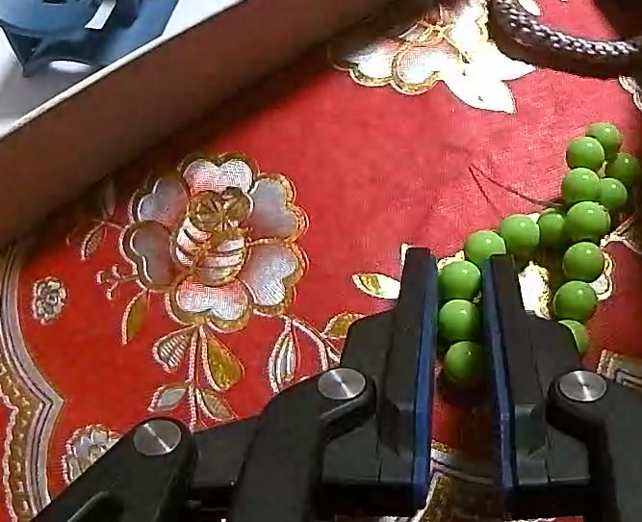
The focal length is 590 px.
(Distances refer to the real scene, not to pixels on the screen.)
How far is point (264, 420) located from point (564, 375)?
4.2cm

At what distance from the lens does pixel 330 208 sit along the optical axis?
0.147 metres

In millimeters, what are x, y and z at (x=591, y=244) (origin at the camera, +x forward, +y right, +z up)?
(124, 60, 2)

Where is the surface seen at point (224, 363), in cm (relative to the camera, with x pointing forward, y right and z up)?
(13.2, -2.2, -2.3)

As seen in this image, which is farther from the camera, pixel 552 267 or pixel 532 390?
pixel 552 267

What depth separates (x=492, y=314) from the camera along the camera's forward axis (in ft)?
0.321

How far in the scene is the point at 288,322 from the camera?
13.5 cm

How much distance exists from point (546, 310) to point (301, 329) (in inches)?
2.17

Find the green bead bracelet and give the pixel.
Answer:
(559,218)

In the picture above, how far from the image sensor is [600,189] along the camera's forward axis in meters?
0.129

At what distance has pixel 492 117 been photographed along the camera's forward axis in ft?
0.506

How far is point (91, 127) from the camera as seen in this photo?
0.138m

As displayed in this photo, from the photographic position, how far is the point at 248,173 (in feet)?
0.503

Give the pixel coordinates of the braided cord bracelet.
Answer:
[540,15]

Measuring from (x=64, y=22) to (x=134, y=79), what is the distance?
3.9cm

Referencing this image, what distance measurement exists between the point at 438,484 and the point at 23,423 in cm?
9.6

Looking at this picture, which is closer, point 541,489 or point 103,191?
point 541,489

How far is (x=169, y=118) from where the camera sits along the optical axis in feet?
0.509

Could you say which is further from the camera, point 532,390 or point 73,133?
point 73,133
